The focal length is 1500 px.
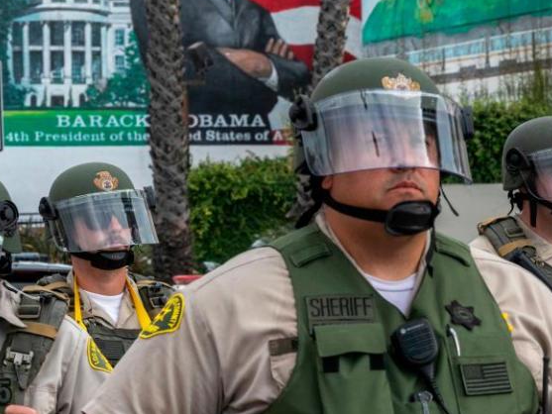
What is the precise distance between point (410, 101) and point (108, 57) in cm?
4273

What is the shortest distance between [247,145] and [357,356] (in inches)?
1711

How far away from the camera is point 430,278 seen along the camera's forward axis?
315 centimetres

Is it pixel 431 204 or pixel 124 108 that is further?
pixel 124 108

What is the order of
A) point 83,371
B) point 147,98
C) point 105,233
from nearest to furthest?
point 83,371
point 105,233
point 147,98

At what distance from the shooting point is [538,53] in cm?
3273

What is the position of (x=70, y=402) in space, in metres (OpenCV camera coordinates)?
(-0.61, 0.59, 4.47)

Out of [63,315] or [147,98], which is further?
[147,98]

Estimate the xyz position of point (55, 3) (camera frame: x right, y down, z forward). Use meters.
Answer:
(-6.64, -6.15, 45.06)

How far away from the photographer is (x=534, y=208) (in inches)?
243

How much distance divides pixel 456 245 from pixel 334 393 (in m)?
0.49

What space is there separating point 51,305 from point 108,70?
4139 cm

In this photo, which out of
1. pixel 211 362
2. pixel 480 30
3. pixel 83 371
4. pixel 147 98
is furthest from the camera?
pixel 147 98

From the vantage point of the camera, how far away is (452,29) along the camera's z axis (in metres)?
35.4

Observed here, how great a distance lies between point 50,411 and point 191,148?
41.2m

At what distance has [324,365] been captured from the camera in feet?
9.79

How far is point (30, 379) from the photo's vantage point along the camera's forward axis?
4.39 meters

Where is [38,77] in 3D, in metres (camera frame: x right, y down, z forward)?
(-7.15, -3.89, 44.84)

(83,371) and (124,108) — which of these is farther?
(124,108)

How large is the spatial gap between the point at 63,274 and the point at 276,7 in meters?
39.6

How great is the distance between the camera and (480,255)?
3315mm

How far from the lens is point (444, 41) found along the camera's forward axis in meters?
35.6

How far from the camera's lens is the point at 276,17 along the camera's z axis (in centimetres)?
4608
